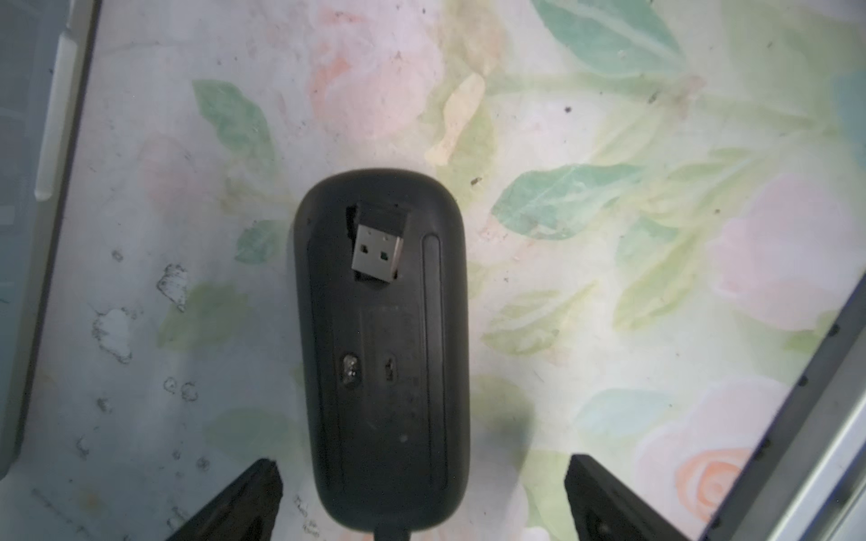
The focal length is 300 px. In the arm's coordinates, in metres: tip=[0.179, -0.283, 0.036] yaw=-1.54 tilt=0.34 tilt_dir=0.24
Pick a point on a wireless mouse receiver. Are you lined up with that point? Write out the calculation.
Wireless mouse receiver: at (377, 253)
Spot straight below the gripper: (423, 459)
Offset right in the picture ≈ -0.013 m
Offset up in the picture ≈ 0.060 m
Picture right, in the arm's axes = (cos(yaw), sin(yaw)) = (cos(-1.54), sin(-1.54)) = (0.031, -1.000)
Picture up, in the arm's axes = (-sin(yaw), cos(yaw)) = (1.000, 0.031)
Move = offset right · picture right + offset up · picture up = -0.013 · (0.031, -1.000) + 0.060 · (1.000, 0.031) = (0.060, 0.015) m
New position = tip + move = (0.179, -0.283) + (0.060, 0.015) = (0.239, -0.268) m
Distance to move = √(0.060² + 0.015²) = 0.062 m
Lined up (within 0.02 m)? 0.062 ≥ 0.02, so no
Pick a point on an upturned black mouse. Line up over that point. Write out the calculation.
Upturned black mouse: at (384, 374)
Spot straight below the gripper: (423, 459)
Offset right in the picture ≈ -0.011 m
Offset up in the picture ≈ 0.026 m
Picture right, in the arm's axes = (cos(yaw), sin(yaw)) = (cos(-1.54), sin(-1.54)) = (0.031, -1.000)
Picture up, in the arm's axes = (-sin(yaw), cos(yaw)) = (1.000, 0.031)
Move = offset right · picture right + offset up · picture up = -0.011 · (0.031, -1.000) + 0.026 · (1.000, 0.031) = (0.026, 0.012) m
New position = tip + move = (0.179, -0.283) + (0.026, 0.012) = (0.205, -0.271) m
Distance to move = √(0.026² + 0.012²) = 0.029 m
Lined up before moving (within 0.02 m)? 0.029 ≥ 0.02, so no
